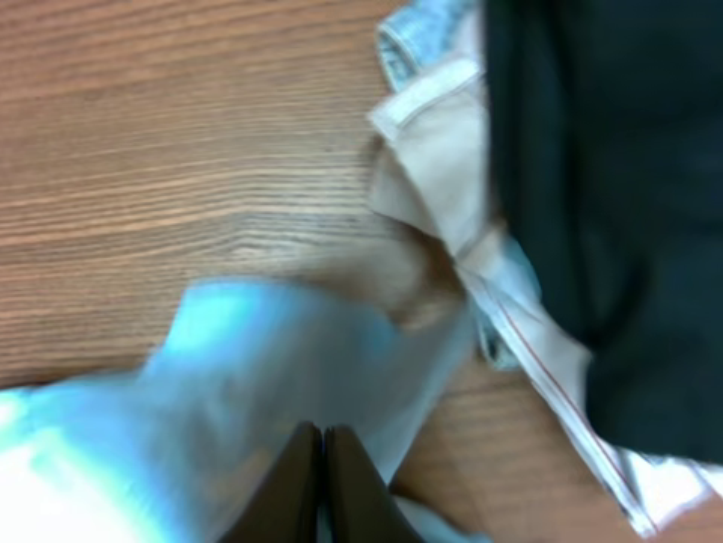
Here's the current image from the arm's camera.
Q1. Pixel <294, 509> or pixel <424, 509>: which one is nearer the camera? Answer in JSON.
A1. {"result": "pixel <294, 509>"}

Q2. Which is nearer to the camera, would you say: pixel <91, 350> or pixel <585, 166>? Answer in JSON.
A2. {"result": "pixel <585, 166>"}

Q3. What depth would a depth sensor at the camera report for pixel <677, 445> (centimetres)? Answer in JSON.
A3. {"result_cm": 15.6}

